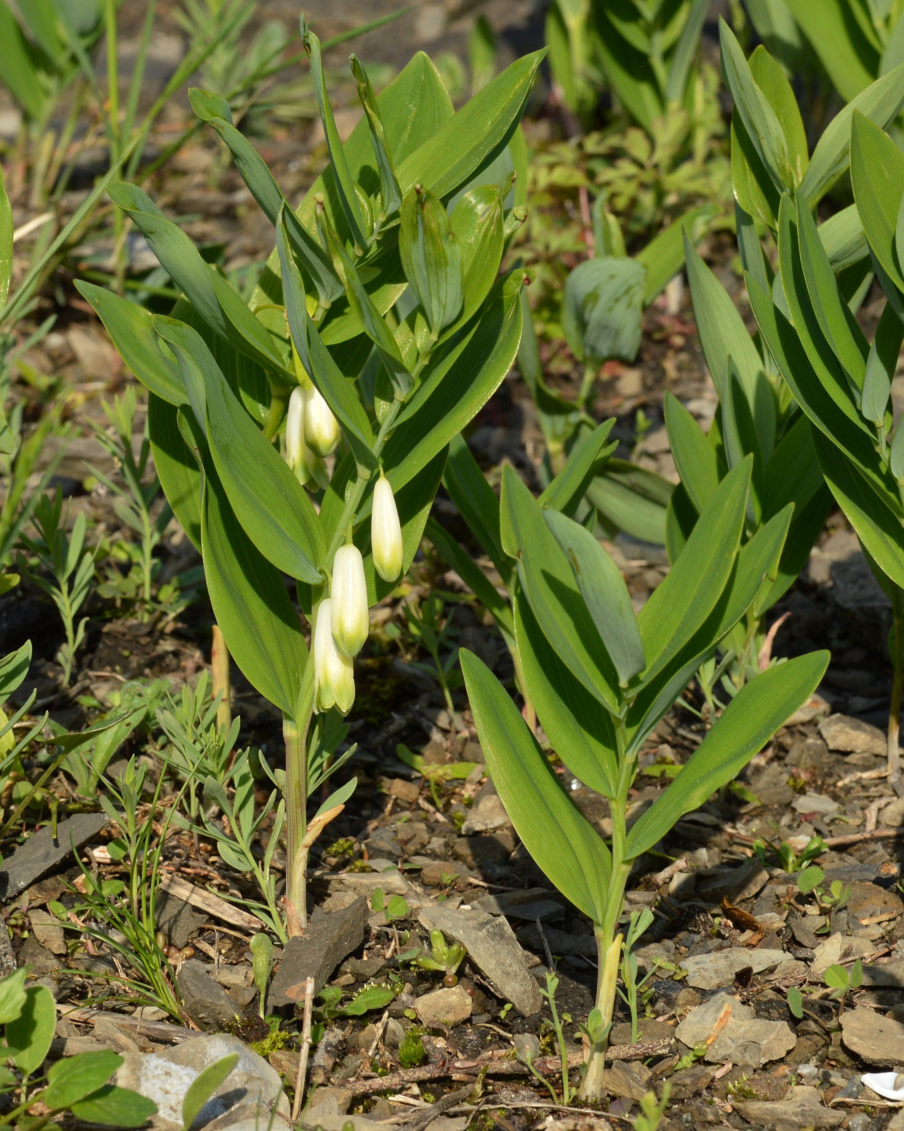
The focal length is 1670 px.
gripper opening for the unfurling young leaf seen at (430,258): 0.011 m
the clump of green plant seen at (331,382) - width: 0.086 m
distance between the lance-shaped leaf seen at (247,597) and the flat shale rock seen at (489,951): 0.093 m
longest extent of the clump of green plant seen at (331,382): 0.185 m
